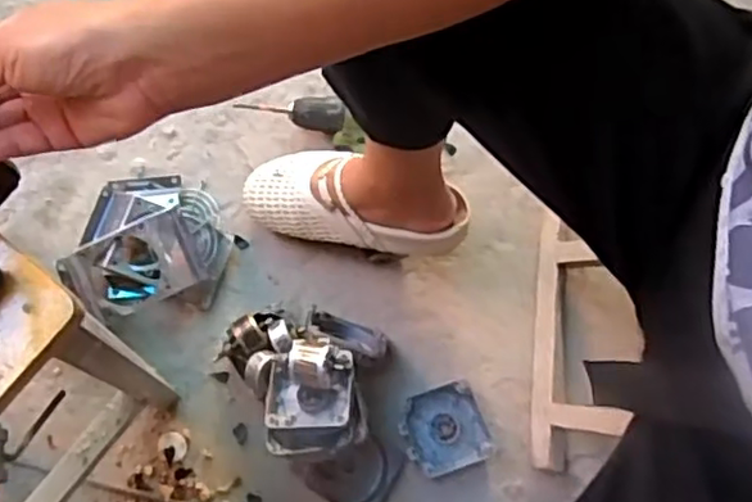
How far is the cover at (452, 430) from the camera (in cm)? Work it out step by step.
Edges: (430, 389), (462, 471)
Actual size ≈ 9.6 cm
Apparent size = √((462 − 430)² + (471 − 389)²) = 88 px
Focal length ≈ 750 px
Depth = focal length × actual size ÷ apparent size = 750 × 9.6 ÷ 88 = 81.8 cm
